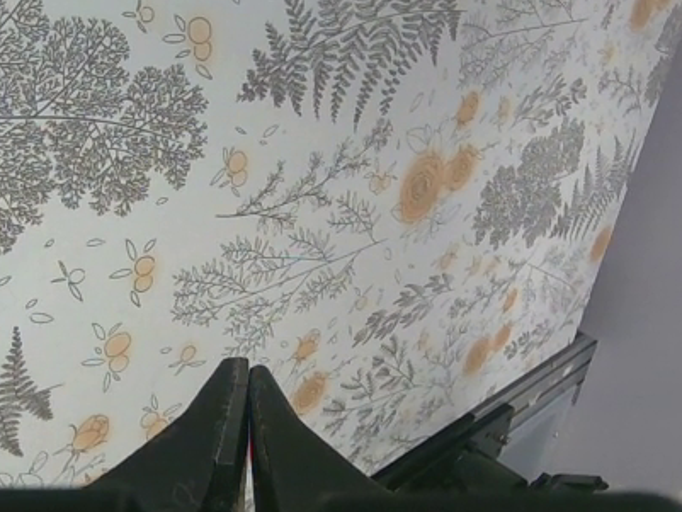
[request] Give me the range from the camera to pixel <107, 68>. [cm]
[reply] approximately 23 cm
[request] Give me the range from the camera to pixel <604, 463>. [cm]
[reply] approximately 86 cm
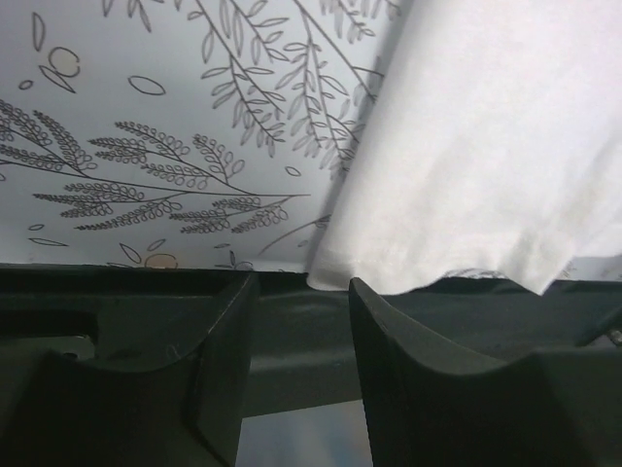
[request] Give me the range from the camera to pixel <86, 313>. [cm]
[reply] approximately 14 cm
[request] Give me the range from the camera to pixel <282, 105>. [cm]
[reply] approximately 10 cm
